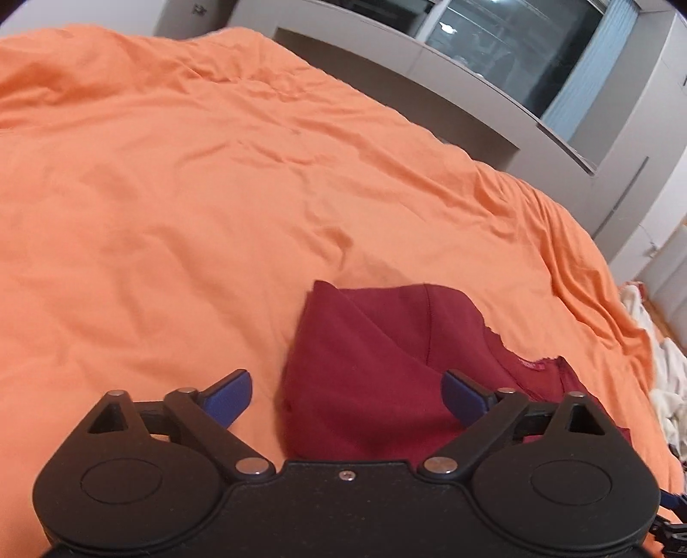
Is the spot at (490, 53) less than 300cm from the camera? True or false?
True.

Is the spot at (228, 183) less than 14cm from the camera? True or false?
False.

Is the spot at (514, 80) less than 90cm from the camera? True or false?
False.

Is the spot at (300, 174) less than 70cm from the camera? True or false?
True.

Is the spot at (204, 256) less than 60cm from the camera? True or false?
True.

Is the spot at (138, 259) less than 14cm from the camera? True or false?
False.

